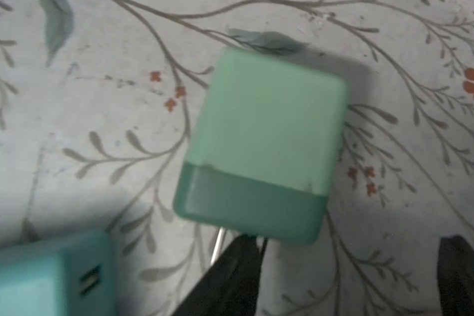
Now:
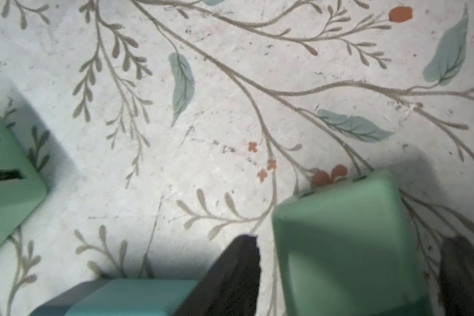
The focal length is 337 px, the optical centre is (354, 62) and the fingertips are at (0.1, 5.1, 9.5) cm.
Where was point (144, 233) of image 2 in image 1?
[21, 194]
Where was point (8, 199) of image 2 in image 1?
out of view
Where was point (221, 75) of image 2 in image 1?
[108, 3]
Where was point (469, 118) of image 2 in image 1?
[378, 22]
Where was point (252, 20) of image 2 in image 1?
out of view
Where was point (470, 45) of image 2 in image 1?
out of view
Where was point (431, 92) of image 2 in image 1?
[341, 1]
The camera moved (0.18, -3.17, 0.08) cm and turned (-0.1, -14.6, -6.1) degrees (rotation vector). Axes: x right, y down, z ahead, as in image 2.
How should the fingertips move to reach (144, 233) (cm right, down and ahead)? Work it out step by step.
In image 1: (21, 194)
Lens distortion: small
Corrected for the turn = (21, 194) rotated by (0.1, 14.6, 6.1) degrees = (150, 144)
Shift in y = 144 - 233 = -89 px
Pixels from centre = 144 - 62 = 82 px
Depth = (focal length * move down - pixels from centre * move ahead) / shift = (337 * (-3.17) - 82 * 0.08) / (-89) = (-1068.29 - 6.56) / (-89) = -1074.85 / (-89) = 12.1 cm
Right of the camera ~ -7.5 cm
Down from the camera ~ 5.7 cm
Offset = (right, down, depth) - fingertips = (-7.5, 5.7, 12.1) - (0.1, 5.1, 9.5) = (-7.6, 0.6, 2.6) cm
Between the fingers? no
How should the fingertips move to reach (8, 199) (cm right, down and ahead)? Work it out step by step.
In image 1: out of view, so can't triangulate
Depth by eye ~ 11.7 cm
Right of the camera ~ -12.0 cm
Down from the camera ~ 4.5 cm
Offset = (right, down, depth) - fingertips = (-12.0, 4.5, 11.7) - (0.1, 5.1, 9.5) = (-12.1, -0.6, 2.2) cm
Between the fingers? no
